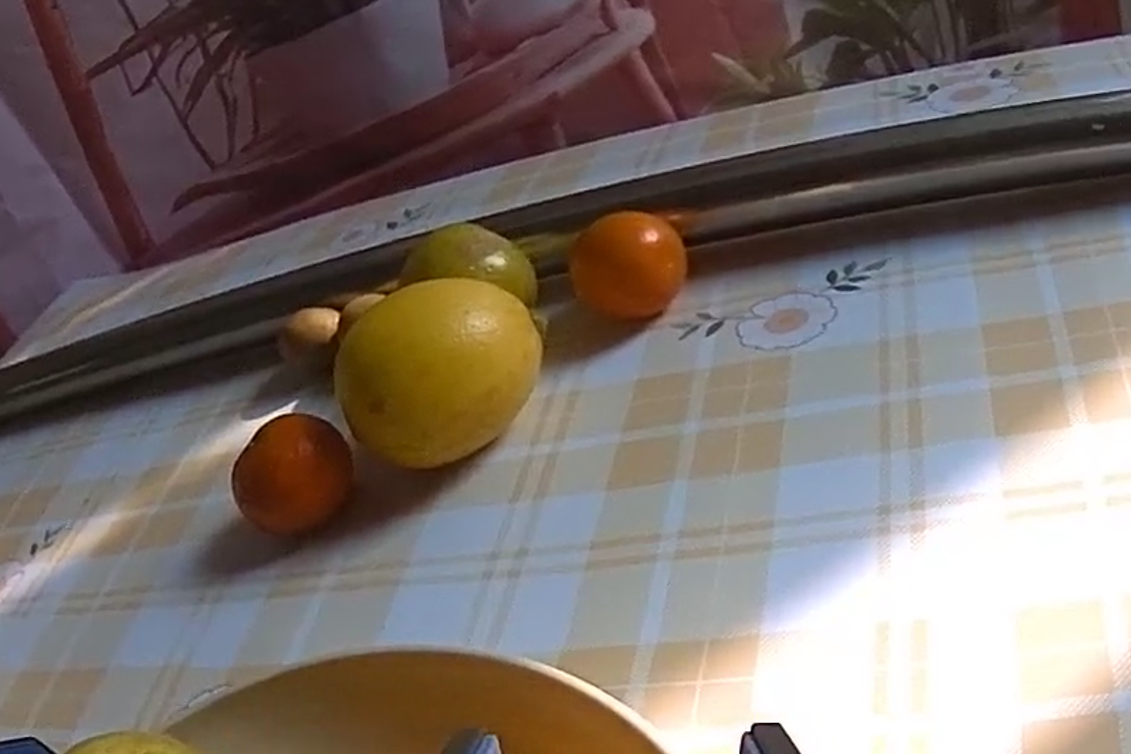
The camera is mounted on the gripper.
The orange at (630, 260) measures 1.5 inches across.
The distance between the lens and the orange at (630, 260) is 13.1 inches.
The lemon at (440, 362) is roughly 2.4 inches across.
